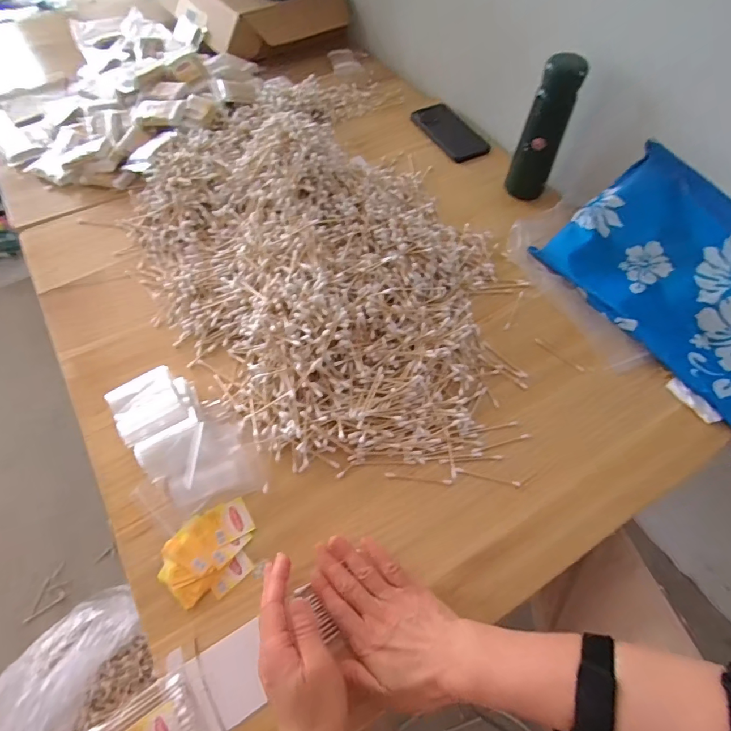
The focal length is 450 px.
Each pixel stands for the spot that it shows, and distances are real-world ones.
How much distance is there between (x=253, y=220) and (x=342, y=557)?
0.405m

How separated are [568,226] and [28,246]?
2.414 feet

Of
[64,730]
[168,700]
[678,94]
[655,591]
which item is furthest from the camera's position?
[64,730]

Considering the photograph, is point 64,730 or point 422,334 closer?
point 422,334

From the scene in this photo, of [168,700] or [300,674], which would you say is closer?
[300,674]

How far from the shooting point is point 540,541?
0.456 m

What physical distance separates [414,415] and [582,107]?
1.664 ft

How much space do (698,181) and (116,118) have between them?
810mm

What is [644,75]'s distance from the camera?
21.47 inches

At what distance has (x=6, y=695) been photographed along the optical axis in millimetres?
670

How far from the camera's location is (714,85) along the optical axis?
1.564ft

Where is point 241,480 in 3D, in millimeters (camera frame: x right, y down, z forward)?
(-128, 118, 460)

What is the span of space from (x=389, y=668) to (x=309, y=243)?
0.432 metres

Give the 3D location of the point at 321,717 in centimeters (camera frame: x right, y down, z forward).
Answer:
(-3.1, 24.7, 31.6)

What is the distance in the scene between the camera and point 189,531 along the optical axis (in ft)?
1.408

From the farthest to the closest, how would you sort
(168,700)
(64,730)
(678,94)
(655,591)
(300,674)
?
(64,730), (678,94), (655,591), (168,700), (300,674)

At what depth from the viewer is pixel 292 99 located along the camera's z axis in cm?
72.3

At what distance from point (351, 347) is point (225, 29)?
0.783 metres

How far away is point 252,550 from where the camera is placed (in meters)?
0.433

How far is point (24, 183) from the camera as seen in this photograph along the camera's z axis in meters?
0.688

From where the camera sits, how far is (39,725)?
23.17 inches

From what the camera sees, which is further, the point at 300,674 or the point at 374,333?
the point at 374,333

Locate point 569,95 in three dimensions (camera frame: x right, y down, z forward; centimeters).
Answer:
(25.6, -33.9, 56.1)
